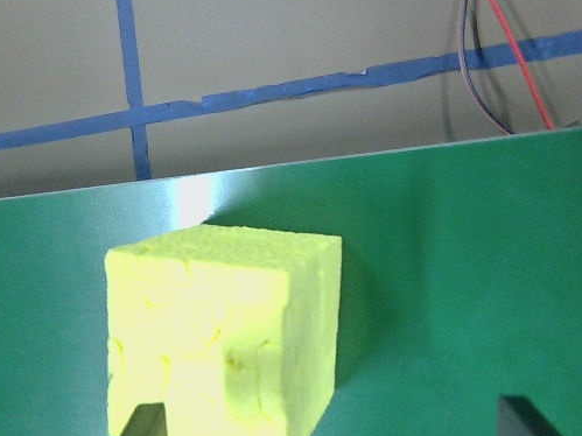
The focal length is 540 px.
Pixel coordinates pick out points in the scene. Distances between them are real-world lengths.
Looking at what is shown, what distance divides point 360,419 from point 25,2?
30.1 cm

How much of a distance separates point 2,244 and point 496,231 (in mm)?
217

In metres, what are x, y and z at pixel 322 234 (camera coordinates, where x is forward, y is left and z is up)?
(0.204, -0.012, -0.006)

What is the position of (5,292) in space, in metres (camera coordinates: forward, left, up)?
(0.255, 0.135, -0.035)

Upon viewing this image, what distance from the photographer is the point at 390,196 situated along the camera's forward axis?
19.4 cm

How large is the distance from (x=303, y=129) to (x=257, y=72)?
1.54 inches

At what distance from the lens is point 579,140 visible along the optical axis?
17.2 centimetres

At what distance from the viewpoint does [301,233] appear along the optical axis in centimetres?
20.6

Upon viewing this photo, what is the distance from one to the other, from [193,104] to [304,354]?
6.67 inches

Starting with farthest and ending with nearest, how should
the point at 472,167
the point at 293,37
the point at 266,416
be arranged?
1. the point at 293,37
2. the point at 472,167
3. the point at 266,416

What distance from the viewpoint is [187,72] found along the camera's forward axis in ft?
0.955

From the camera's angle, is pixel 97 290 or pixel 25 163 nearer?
pixel 97 290

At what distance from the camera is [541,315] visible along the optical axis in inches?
7.08

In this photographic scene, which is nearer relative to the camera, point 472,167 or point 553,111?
point 472,167

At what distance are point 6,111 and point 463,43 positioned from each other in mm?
270

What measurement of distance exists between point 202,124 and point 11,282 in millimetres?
122

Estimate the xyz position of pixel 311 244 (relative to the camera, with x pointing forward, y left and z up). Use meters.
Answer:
(0.187, -0.007, -0.009)

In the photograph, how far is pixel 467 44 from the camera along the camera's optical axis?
0.245 m

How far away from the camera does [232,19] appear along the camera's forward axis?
280mm

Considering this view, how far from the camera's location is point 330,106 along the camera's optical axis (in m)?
0.267

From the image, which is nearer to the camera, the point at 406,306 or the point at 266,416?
the point at 266,416

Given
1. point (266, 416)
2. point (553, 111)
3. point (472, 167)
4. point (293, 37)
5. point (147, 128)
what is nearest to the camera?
point (266, 416)

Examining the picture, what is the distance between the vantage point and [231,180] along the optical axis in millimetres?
215
